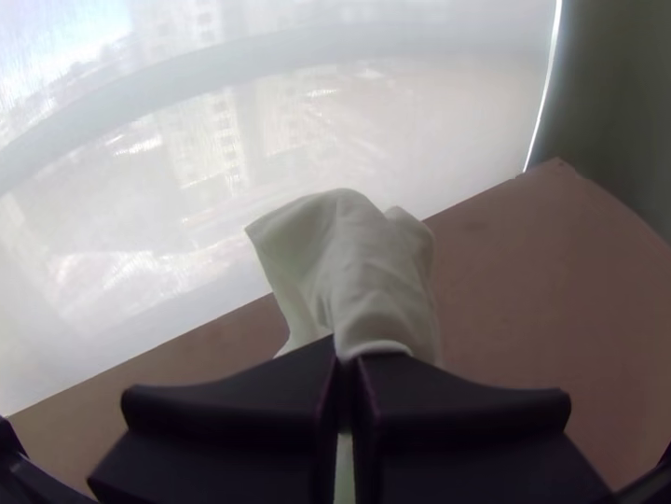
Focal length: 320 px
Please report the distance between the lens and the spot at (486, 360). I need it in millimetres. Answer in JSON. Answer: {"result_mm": 230}
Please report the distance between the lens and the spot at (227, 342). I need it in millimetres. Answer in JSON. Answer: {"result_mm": 258}
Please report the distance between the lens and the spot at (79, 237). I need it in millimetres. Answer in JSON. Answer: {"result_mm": 356}
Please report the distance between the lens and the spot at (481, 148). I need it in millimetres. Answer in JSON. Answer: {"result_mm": 682}
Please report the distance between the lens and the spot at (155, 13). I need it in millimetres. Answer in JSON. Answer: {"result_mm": 262}
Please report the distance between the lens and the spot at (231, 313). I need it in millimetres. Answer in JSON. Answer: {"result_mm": 278}
